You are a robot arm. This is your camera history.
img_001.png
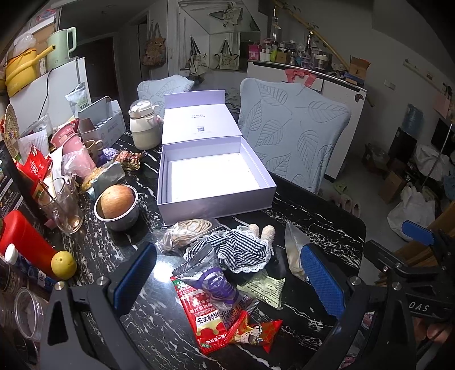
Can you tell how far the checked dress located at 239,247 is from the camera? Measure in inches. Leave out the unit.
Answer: 9.0
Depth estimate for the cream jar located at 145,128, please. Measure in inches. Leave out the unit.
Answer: 18.2
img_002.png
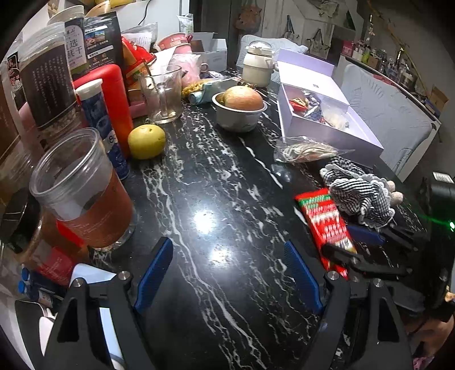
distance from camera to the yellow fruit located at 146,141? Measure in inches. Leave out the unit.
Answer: 8.5
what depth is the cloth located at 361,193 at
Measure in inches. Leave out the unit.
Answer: 6.9
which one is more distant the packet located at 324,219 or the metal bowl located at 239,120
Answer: metal bowl
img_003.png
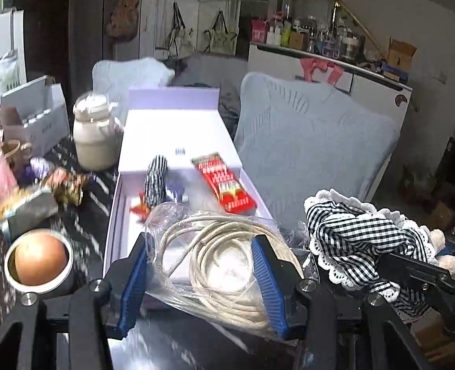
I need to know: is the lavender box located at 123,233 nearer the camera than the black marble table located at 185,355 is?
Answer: No
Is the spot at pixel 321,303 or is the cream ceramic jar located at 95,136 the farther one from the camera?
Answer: cream ceramic jar located at 95,136
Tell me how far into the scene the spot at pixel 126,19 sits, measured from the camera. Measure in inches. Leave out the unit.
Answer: 64.5
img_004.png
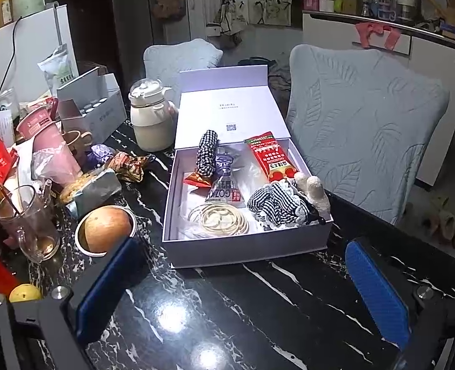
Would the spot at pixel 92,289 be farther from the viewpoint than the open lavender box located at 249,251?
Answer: No
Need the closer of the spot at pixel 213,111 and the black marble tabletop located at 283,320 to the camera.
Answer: black marble tabletop located at 283,320
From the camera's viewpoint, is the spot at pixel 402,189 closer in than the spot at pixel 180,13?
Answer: Yes
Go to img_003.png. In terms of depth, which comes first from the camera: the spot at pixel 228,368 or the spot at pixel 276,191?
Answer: spot at pixel 228,368
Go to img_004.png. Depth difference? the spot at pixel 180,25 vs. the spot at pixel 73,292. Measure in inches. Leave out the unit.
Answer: 72.5
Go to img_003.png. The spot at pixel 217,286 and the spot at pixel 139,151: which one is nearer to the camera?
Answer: spot at pixel 217,286
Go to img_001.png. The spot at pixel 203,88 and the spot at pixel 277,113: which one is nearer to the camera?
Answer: spot at pixel 277,113
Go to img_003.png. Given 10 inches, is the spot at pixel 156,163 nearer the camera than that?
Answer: No
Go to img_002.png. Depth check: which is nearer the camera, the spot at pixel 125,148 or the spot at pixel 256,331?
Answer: spot at pixel 256,331
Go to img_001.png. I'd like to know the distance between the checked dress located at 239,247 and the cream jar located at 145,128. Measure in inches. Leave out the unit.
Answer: 17.4
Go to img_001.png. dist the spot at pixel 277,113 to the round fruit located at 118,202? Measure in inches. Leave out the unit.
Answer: 23.8
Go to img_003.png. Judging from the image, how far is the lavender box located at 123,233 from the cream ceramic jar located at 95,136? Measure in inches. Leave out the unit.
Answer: 8.3
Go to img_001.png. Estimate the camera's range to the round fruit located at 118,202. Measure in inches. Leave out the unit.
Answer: 10.4
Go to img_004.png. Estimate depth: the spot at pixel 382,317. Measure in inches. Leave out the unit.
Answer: 2.7
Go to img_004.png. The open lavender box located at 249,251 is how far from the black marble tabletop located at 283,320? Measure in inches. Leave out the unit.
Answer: 4.0
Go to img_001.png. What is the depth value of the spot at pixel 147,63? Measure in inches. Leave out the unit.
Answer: 64.5
